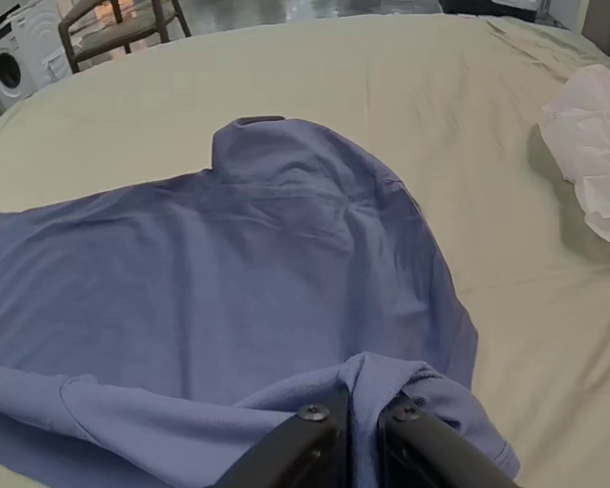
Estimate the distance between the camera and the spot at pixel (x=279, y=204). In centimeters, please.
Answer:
About 32.6 cm from the camera.
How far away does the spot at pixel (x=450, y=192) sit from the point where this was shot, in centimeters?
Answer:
Looks like 30.5 cm.
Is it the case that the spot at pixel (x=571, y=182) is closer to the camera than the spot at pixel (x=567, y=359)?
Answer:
No
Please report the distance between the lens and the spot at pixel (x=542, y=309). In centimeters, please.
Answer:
21.7 cm, roughly.
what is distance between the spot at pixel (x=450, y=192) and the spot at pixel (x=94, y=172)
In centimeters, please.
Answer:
Looks like 47.3 cm.
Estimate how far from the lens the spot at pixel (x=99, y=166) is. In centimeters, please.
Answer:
Depth: 44.6 cm.
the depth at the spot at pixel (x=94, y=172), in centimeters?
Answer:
About 43.9 cm from the camera.
